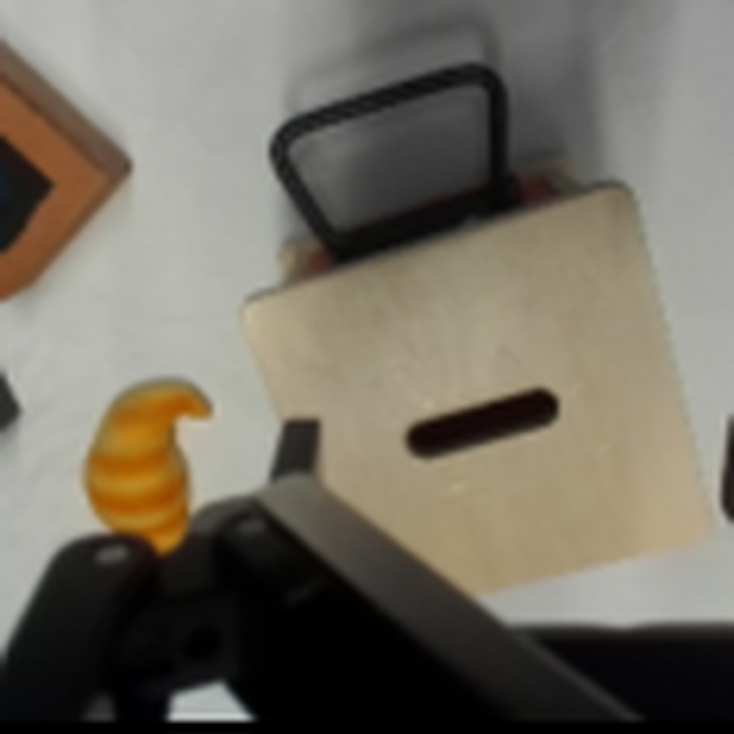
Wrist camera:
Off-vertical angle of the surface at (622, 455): 89°
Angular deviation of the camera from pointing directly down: 21°
